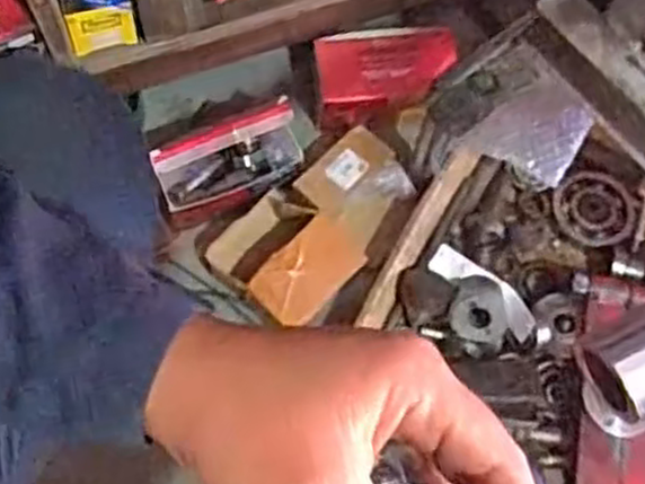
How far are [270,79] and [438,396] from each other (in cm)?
56.8

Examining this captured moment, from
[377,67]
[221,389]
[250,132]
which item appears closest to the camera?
[221,389]

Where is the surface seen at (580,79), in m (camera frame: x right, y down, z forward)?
(0.188, -0.121, 0.649)

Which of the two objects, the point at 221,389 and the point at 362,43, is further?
the point at 362,43

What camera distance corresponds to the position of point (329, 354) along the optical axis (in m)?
0.293

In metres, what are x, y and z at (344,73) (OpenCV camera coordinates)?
(0.019, -0.153, 0.777)

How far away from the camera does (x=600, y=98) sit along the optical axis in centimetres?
64.7

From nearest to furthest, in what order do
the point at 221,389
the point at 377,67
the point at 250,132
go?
the point at 221,389 < the point at 250,132 < the point at 377,67

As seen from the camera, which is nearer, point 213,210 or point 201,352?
point 201,352

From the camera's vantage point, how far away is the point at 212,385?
0.937ft

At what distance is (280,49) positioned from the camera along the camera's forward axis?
2.603ft

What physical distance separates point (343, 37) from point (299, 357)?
1.784ft

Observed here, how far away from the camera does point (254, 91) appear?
0.821 m

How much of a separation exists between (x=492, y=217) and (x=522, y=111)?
0.324 ft

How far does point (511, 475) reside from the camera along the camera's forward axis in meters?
0.293

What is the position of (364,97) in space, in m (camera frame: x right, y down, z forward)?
(0.037, -0.131, 0.779)

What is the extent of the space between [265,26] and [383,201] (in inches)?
7.62

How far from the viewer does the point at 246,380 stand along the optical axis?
287mm

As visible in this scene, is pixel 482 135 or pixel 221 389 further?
pixel 482 135

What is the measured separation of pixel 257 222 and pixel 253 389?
483mm

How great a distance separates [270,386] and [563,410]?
508 millimetres

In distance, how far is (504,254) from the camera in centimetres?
78.3

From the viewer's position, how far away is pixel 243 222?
0.760 m
